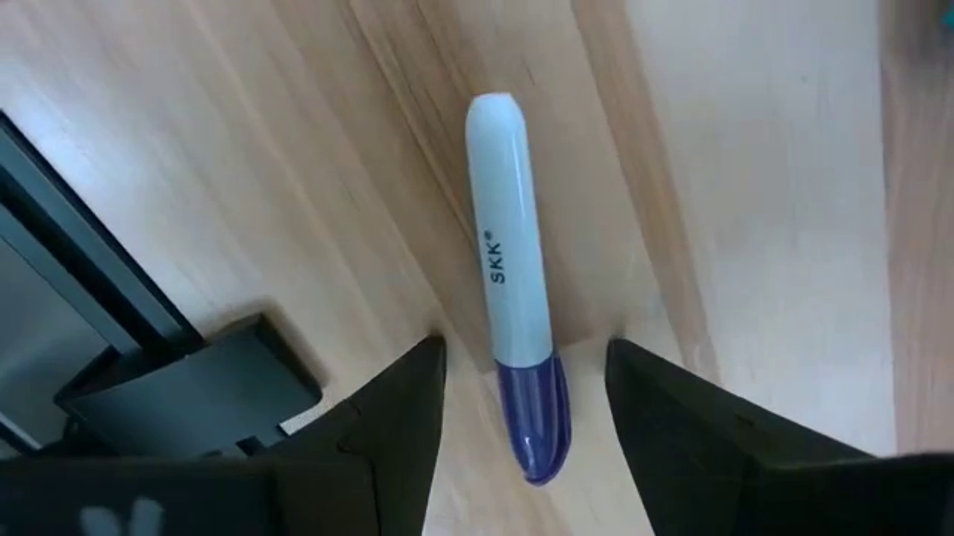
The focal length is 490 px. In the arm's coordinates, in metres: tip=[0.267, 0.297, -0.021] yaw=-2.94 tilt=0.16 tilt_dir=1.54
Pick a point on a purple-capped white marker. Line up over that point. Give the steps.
Purple-capped white marker: at (531, 377)
Spot straight below the gripper: (525, 352)
Offset right in the picture: about -0.001 m
Offset up in the picture: about 0.010 m (measured parallel to the ground, though from here the point appears below the landing spot)
Picture right, in the arm's axes = (cos(yaw), sin(yaw)) = (cos(-2.94), sin(-2.94)) = (-0.980, -0.200)
Picture up, in the arm's axes = (-sin(yaw), cos(yaw)) = (0.200, -0.980)
Move = offset right * picture right + offset up * picture up = -0.001 * (-0.980, -0.200) + 0.010 * (0.200, -0.980) = (0.003, -0.010) m
New position = tip + move = (0.267, 0.297) + (0.003, -0.010) = (0.270, 0.287) m
Distance to move = sqrt(0.003^2 + (-0.010)^2) = 0.010 m
Lined up already (within 0.02 m)? 0.010 < 0.02, so yes
